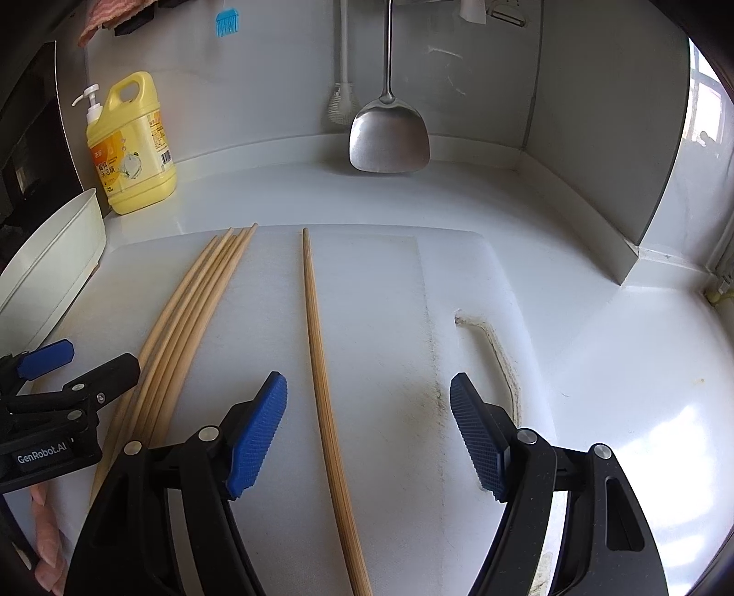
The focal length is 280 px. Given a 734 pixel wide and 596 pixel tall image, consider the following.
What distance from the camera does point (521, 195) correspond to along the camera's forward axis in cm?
29.9

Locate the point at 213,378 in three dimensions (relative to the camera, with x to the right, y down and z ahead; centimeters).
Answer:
(-8.0, 3.4, 12.6)

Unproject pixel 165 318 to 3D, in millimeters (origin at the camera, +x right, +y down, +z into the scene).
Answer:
(-134, 4, 151)

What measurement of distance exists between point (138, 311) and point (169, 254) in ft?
0.22

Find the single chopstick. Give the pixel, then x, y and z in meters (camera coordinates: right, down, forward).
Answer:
(321,366), at (-0.023, 0.026, 0.133)

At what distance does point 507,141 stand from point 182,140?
51.4 centimetres

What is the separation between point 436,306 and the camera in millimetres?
160

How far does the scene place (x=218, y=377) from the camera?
12.7 centimetres

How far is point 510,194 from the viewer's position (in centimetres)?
29.7

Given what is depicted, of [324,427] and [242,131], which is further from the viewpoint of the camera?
[242,131]

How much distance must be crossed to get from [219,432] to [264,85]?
42.1 centimetres

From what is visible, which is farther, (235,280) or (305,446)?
(235,280)

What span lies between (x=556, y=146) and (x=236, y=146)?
0.46 meters

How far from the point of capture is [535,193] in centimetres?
30.9

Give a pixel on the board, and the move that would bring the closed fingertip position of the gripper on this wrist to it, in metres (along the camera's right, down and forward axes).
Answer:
[390, 298], offset (0.011, -0.045, 0.034)

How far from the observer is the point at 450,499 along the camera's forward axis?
0.303 feet

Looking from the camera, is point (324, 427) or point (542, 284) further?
point (542, 284)

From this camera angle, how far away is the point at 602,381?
0.13m

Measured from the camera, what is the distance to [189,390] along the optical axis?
0.12 m
